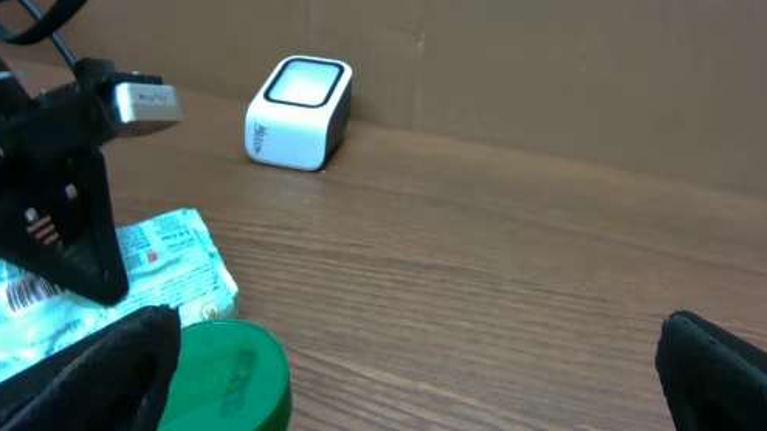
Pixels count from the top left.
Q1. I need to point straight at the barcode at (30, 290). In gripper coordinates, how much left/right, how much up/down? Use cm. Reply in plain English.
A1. The alignment correction needed for the barcode at (30, 290) in the end effector's frame is 19.1 centimeters left and 9.2 centimeters down.

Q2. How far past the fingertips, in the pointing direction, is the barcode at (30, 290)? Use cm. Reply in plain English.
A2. The remaining forward travel before the fingers are even with the barcode at (30, 290) is 11.9 centimeters.

